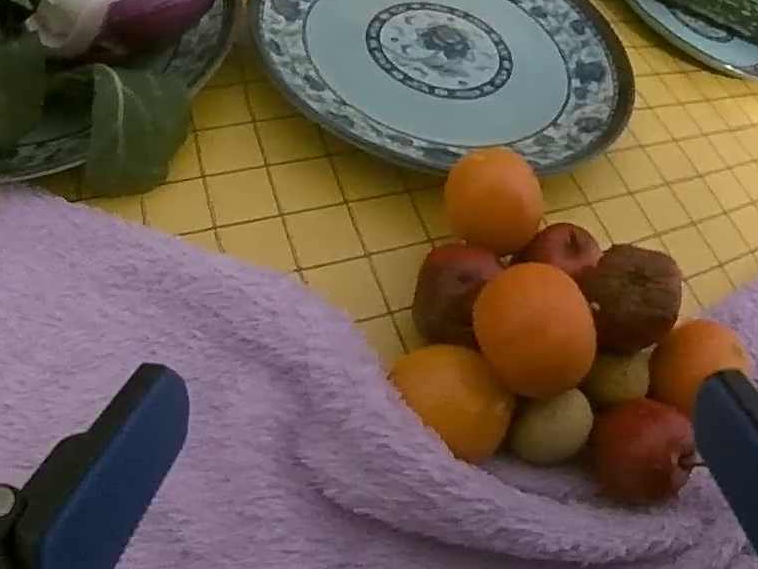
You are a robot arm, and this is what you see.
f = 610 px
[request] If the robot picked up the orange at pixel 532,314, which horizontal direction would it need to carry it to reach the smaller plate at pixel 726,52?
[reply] right
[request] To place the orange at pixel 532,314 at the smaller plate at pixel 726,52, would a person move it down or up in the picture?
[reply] up
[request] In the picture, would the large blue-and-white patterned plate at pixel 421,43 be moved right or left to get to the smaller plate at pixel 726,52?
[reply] right
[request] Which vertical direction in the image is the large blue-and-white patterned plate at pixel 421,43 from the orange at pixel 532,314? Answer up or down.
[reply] up
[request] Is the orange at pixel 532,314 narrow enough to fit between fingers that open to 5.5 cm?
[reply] yes
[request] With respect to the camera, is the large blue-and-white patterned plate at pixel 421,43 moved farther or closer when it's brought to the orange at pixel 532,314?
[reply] closer
